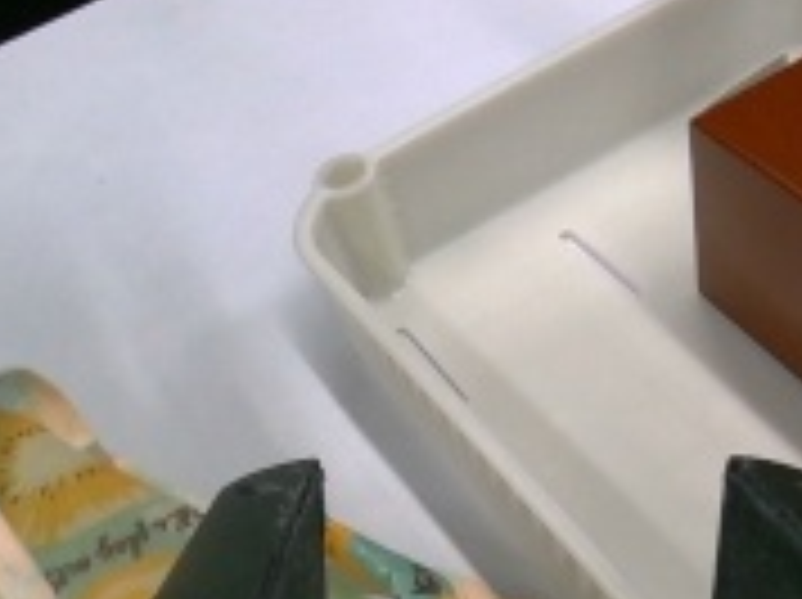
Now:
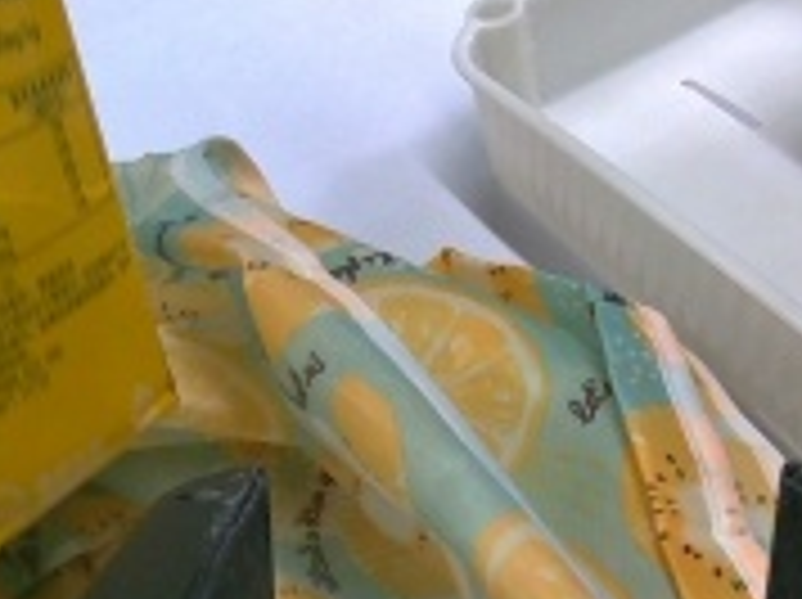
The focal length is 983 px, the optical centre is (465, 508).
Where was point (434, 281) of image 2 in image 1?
hidden
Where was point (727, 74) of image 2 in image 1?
[608, 228]
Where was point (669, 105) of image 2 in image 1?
[546, 261]
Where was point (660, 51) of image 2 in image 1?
[539, 197]
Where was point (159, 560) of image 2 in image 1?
on the gripper
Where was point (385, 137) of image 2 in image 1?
[246, 294]
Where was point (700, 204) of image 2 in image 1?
[570, 390]
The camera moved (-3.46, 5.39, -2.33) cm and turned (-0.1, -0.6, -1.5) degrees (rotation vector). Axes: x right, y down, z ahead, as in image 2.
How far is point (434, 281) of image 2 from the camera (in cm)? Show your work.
Match in image 1: hidden, so can't triangulate
Depth ~ 20.1 cm
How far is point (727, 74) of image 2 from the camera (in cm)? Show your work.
Match in image 1: (608, 228)
Lens distortion: small
With the camera's turn undone = (608, 228) rotated by (0.1, 0.6, 1.5) degrees = (626, 230)
Disparity in y = 230 - 74 = 156 px
Pixels from centre = 230 - 508 = -278 px
Depth = (focal length * move down - pixels from centre * move ahead) / disparity = (983 * 5.39 - (-278) * (-2.33)) / 156 = (5298.37 - 647.74) / 156 = 4650.63 / 156 = 29.8 cm
